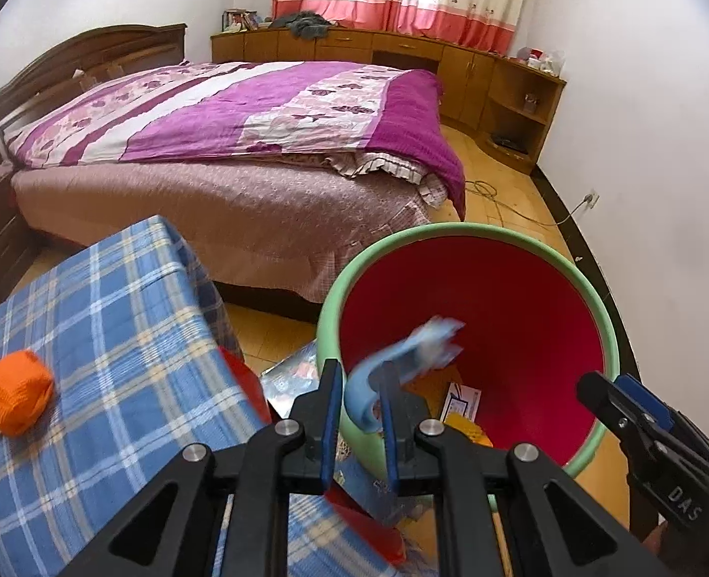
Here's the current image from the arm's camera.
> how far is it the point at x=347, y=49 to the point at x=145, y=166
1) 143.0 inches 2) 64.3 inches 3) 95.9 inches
3
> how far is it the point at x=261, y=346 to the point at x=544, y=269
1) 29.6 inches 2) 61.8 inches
1
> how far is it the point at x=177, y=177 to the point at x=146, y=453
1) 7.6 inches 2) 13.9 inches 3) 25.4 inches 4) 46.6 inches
3
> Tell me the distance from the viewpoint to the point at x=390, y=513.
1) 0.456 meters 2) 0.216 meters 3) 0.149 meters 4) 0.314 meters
4
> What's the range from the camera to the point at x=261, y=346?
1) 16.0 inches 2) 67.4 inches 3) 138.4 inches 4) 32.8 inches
4
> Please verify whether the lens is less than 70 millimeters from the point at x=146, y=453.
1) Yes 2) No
2
